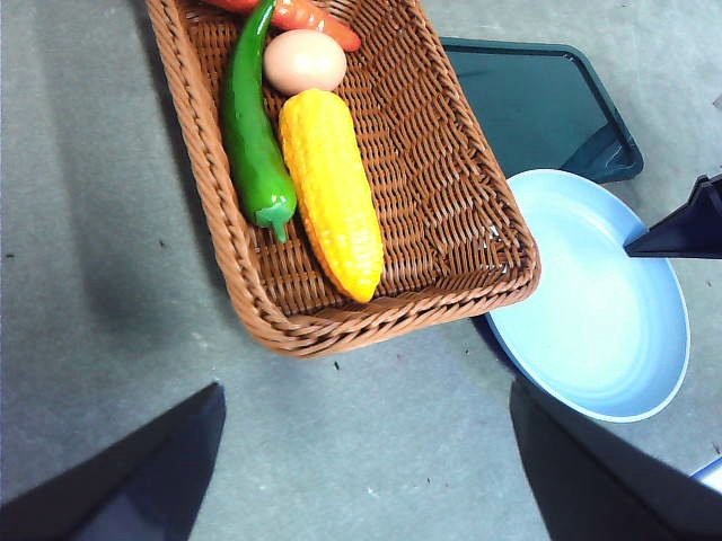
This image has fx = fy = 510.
Question: What translation vector, in inches, points from the camera to the green pepper? Axes: x right, y down, z forward.
Answer: (-2.4, -2.1, 11.6)

Question: What are the camera-frame x, y, z coordinates of the carrot, in inches? The axes are x right, y down, z forward.
Answer: (-1.6, -7.0, 14.5)

Question: camera frame (x right, y down, z forward): where is the corn relative to the fingertip point, in inches?
Answer: (-1.1, -3.9, 7.1)

